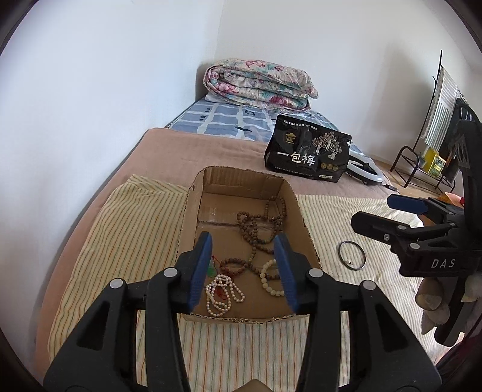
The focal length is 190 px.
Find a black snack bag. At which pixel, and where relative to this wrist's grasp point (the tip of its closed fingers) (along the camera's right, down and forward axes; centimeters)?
[307,151], offset (17.8, -14.0, 34.3)

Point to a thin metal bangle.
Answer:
(351, 255)

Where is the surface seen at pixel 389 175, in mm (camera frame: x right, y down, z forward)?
(1609, -153, 1544)

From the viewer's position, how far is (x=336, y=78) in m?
1.345

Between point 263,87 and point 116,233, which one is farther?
point 263,87

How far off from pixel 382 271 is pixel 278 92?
1134mm

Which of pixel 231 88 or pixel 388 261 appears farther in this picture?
pixel 231 88

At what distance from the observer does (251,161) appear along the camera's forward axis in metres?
0.519

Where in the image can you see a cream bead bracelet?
(268, 281)

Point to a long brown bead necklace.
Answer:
(256, 229)

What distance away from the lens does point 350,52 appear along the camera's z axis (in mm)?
1154

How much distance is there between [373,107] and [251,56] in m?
1.350

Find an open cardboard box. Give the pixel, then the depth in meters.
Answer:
(193, 211), 0.293 meters

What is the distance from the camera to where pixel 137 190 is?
1.118 ft

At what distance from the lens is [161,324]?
4.5cm

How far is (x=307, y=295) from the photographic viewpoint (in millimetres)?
64

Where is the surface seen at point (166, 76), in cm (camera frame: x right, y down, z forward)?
(-28.7, -43.4, 56.8)

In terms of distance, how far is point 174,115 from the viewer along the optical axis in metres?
0.774

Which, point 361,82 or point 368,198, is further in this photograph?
point 361,82

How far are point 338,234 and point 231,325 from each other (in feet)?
0.914

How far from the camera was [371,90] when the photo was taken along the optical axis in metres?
1.355

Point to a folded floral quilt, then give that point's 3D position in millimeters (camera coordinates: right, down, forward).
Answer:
(259, 84), at (112, -665, 1038)

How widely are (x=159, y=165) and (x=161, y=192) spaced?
114mm
